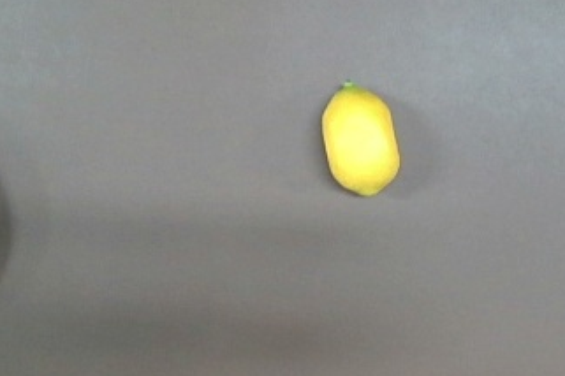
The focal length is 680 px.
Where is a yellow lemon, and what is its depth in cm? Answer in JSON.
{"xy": [359, 134], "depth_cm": 52.6}
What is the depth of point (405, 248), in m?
0.60
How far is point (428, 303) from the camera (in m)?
0.61
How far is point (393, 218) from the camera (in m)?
0.60
